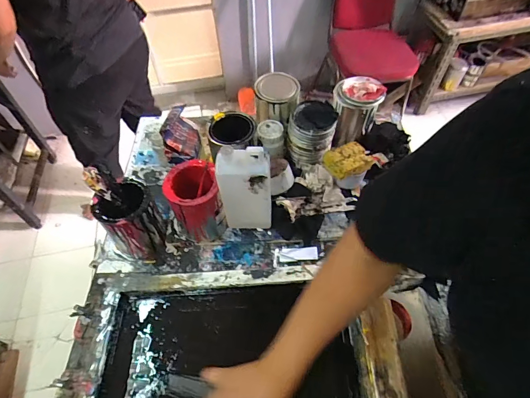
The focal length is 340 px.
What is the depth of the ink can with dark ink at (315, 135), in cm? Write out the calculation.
Endpoints: (319, 100), (302, 169)
Physical size ≈ 16.8 cm
Size in the image = √((319 - 302)² + (169 - 100)²) = 71 px
Depth = focal length × physical size / size in the image = 340 × 16.8 / 71 = 80.5 cm
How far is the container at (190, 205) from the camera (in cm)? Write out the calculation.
Endpoints: (184, 161), (201, 241)
Physical size ≈ 17.0 cm
Size in the image = √((201 - 184)² + (241 - 161)²) = 82 px
Depth = focal length × physical size / size in the image = 340 × 17.0 / 82 = 70.5 cm
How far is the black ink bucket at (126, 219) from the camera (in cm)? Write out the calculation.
Endpoints: (119, 183), (157, 258)
Physical size ≈ 17.2 cm
Size in the image = √((157 - 119)² + (258 - 183)²) = 84 px
Depth = focal length × physical size / size in the image = 340 × 17.2 / 84 = 69.6 cm
